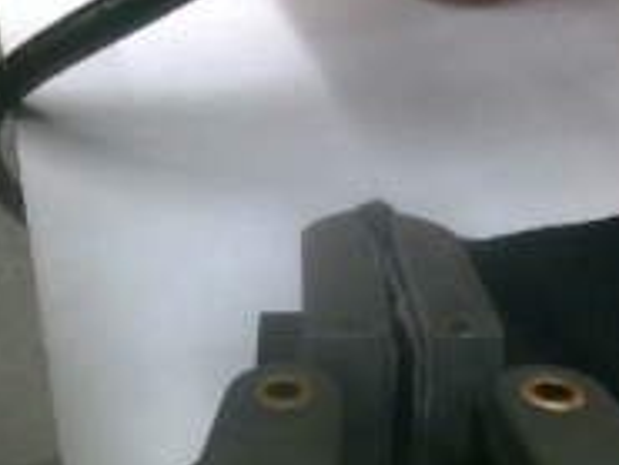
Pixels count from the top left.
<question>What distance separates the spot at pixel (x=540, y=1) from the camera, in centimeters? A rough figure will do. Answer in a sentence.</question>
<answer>Along the camera's viewing axis, the spot at pixel (x=540, y=1) is 21 centimeters out.</answer>
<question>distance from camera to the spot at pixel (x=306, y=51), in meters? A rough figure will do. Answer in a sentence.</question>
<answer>The z-distance from the camera to the spot at pixel (x=306, y=51) is 0.20 meters.</answer>
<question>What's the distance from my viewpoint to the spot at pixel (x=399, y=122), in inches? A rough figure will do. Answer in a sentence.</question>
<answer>The z-distance from the camera to the spot at pixel (x=399, y=122) is 7 inches.</answer>
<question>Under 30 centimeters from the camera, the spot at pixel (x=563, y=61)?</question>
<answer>Yes</answer>
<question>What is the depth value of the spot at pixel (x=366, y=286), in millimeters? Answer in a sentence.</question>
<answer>Measured from the camera, the spot at pixel (x=366, y=286) is 91 millimeters away.</answer>
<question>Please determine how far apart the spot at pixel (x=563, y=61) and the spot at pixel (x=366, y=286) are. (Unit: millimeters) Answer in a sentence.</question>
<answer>The segment joining the spot at pixel (x=563, y=61) and the spot at pixel (x=366, y=286) has a length of 131 millimeters.</answer>
